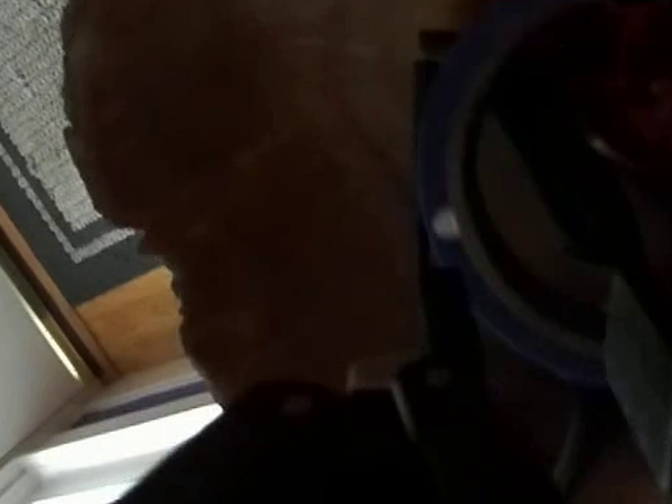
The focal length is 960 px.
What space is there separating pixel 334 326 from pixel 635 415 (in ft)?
0.49

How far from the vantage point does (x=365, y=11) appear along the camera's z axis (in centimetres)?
25.1

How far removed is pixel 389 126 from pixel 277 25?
0.136 ft

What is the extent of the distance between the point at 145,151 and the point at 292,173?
45 mm

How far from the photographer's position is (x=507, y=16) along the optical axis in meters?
0.20

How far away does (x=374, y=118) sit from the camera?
27.0cm

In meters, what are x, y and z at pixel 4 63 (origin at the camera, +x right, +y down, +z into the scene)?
(-0.540, -0.308, 1.580)

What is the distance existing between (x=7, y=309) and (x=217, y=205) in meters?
1.55

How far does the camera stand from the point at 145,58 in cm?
27.5

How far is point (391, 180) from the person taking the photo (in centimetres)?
27.7

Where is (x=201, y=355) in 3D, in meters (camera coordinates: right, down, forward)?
(-0.043, 0.033, 0.312)

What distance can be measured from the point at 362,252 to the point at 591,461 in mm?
89

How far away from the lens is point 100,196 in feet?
0.97

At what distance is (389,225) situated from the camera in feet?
0.93

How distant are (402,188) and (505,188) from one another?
0.05m

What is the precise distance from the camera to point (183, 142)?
0.29 meters

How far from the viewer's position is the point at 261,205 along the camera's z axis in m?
0.29

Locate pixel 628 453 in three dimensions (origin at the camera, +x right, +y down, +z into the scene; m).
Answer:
(0.074, 0.051, 0.242)
